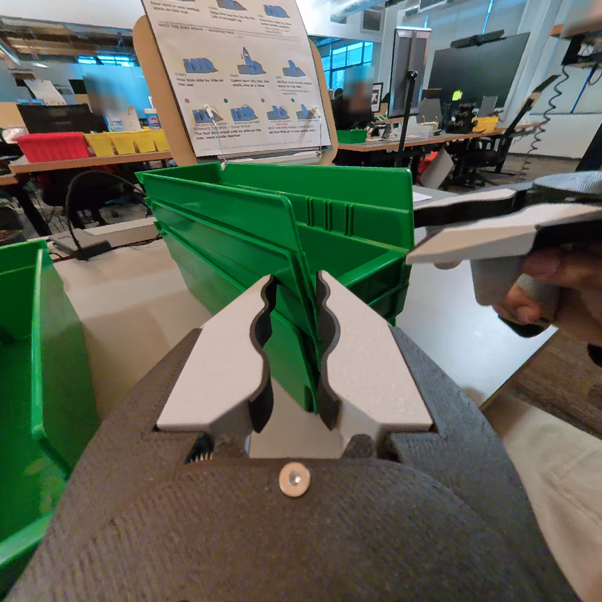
### How far back from the lens is the surface at (286, 257) (mm)?
About 130 mm

### In three-dimensional space, how far apart are the surface at (66, 17) and the surface at (195, 80) (mm)?
About 7628 mm

### Give me the depth of the surface at (12, 30). (Unit: mm)
About 4543 mm

### Find which of the surface at (91, 292) and the surface at (284, 340) lies farther from the camera.
The surface at (91, 292)

### In this photo, does the surface at (195, 80) lie less than 230 mm from the point the shot was taken from?
No

### From where this photo was taken, how far away is the surface at (572, 423) (mm)?
About 941 mm

### What's the z-distance of the surface at (66, 17) from the camera (mm)?
About 4694 mm

### The surface at (572, 423) is how far from the surface at (91, 292) (mm)?
About 1483 mm

